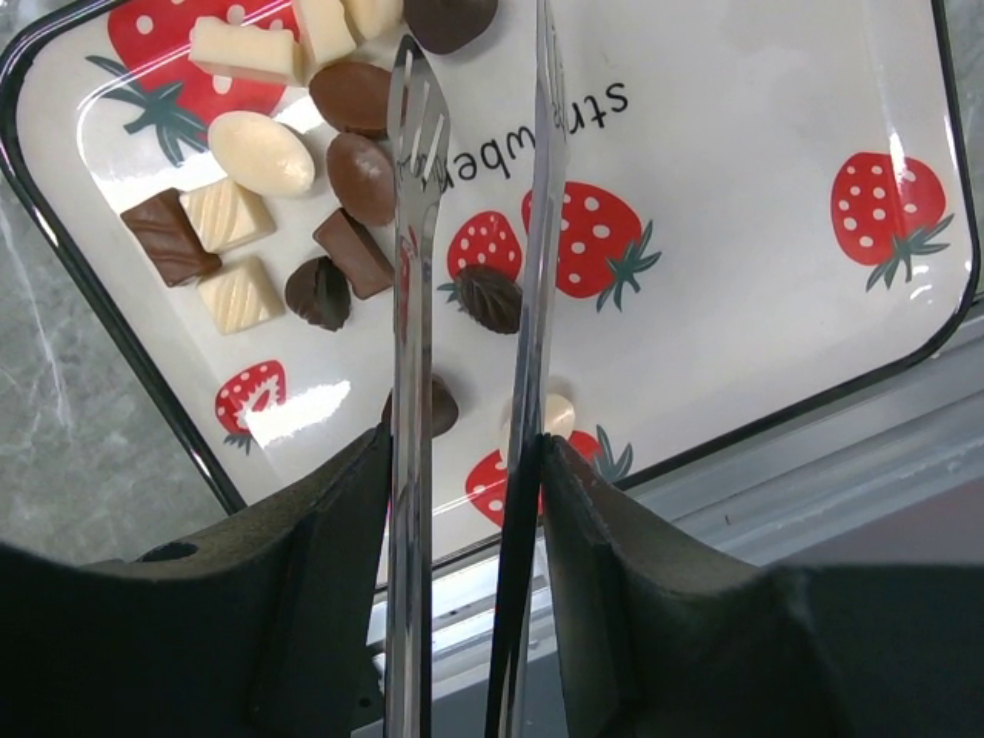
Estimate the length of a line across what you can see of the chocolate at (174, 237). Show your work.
True span ~ 2.1 cm
Opposite edges: (147, 255), (192, 227)
Span in the image = sqrt((192 - 147)**2 + (255 - 227)**2) = 53 px
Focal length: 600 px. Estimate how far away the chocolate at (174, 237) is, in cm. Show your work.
Depth = focal length * true span / span in the image = 600 * 2.1 / 53 = 23.8 cm
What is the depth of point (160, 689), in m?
0.053
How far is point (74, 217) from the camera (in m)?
0.233
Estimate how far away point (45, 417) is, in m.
0.268
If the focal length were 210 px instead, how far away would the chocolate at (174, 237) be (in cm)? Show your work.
Depth = focal length * true span / span in the image = 210 * 2.1 / 53 = 8.3 cm
